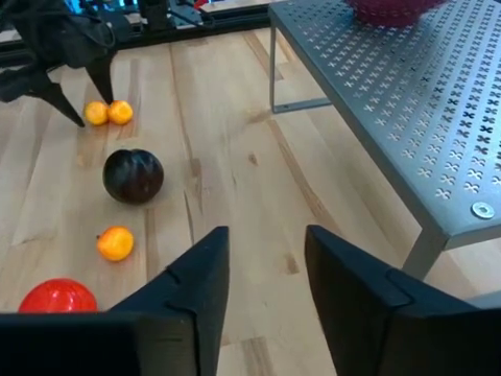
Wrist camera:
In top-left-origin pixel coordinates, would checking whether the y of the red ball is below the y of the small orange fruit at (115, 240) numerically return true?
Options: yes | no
no
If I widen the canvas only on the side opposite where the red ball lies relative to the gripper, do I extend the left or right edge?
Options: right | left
right
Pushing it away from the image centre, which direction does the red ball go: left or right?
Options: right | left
left
